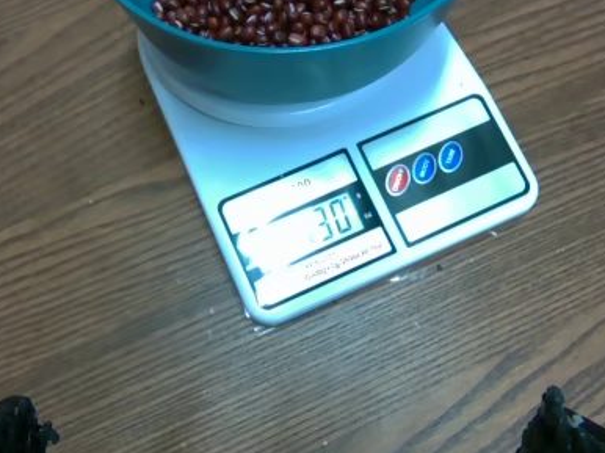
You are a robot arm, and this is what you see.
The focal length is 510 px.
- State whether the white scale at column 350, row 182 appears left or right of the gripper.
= right
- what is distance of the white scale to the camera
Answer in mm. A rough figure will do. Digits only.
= 241
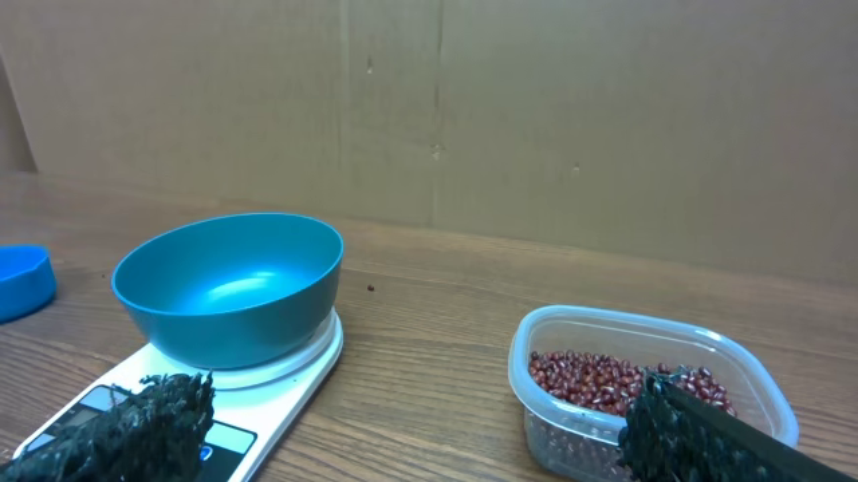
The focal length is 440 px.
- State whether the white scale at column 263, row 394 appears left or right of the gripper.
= left
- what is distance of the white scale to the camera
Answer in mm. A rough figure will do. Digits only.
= 312
